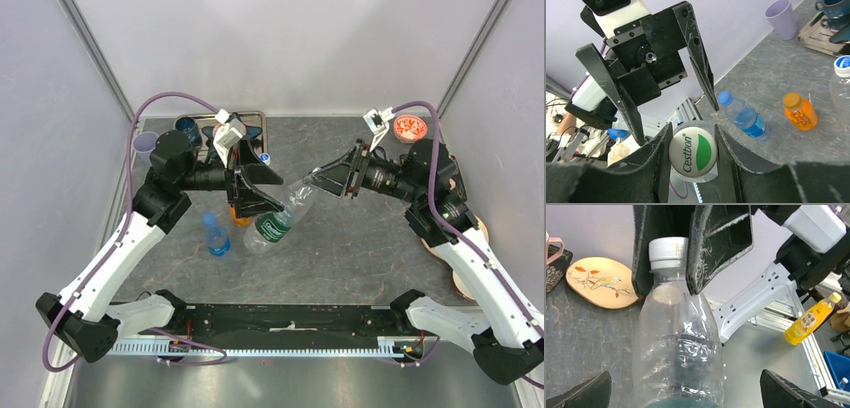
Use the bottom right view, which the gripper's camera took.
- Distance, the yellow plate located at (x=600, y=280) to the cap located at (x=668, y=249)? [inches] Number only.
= 25.0
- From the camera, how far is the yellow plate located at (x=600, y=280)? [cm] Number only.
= 72.8
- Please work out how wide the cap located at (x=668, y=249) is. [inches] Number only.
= 0.9
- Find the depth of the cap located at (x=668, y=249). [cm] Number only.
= 14.9
